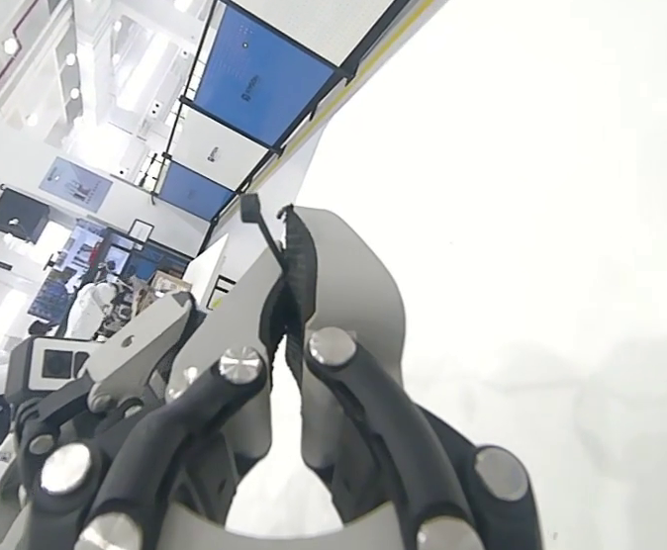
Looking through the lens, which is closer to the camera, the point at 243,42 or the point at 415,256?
the point at 415,256

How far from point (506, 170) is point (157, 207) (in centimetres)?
508.1

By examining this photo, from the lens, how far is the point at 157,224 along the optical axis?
16.066ft

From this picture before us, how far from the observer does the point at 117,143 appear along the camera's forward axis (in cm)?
571.4

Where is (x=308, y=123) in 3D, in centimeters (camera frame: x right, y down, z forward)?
(-20.4, -130.8, 369.8)

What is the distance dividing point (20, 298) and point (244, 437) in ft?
20.684

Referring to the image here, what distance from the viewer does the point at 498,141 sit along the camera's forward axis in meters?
0.285

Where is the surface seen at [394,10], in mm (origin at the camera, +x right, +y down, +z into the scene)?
(366, -1593, 2597)

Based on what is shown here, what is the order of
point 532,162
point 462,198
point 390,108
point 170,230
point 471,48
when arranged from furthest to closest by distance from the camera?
point 170,230 → point 390,108 → point 471,48 → point 462,198 → point 532,162

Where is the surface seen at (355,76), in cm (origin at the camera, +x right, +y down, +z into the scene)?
(15.9, -138.8, 302.2)

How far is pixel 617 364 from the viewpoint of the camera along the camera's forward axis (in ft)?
0.564

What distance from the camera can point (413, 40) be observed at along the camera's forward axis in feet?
1.653

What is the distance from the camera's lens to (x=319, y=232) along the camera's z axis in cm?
11.1

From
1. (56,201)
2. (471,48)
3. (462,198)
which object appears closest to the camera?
(462,198)

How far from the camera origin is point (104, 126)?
563.6 cm

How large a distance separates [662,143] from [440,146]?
171 mm

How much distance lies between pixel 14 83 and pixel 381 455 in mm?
6706

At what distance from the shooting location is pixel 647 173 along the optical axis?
0.191 metres

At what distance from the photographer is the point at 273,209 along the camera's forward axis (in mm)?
3450

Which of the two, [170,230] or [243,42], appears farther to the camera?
[170,230]

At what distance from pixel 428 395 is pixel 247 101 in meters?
3.859

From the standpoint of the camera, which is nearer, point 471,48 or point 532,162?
point 532,162

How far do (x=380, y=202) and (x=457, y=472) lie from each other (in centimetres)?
33.4
